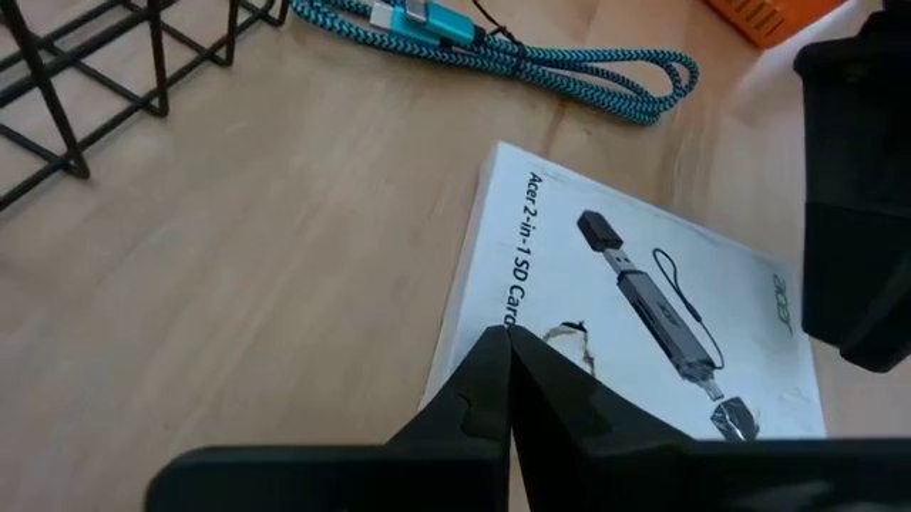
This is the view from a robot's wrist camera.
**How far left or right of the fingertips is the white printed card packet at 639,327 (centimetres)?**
Right by 3.6 centimetres.

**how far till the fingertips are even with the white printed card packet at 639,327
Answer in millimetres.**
9 millimetres.

